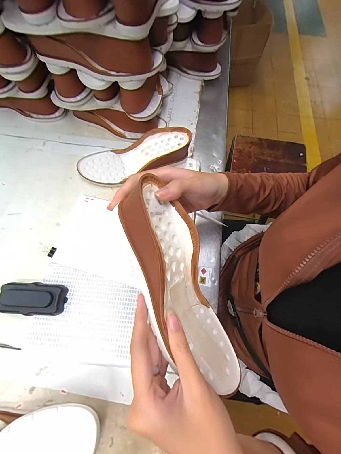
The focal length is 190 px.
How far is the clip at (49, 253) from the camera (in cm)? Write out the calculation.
Edges: (42, 249), (56, 249)
Physical span ≈ 2.7 cm
Apparent span = 56 - 42 = 14 px
Distance from the camera = focal length × physical span / apparent span = 190 × 2.7 / 14 = 36.6 cm
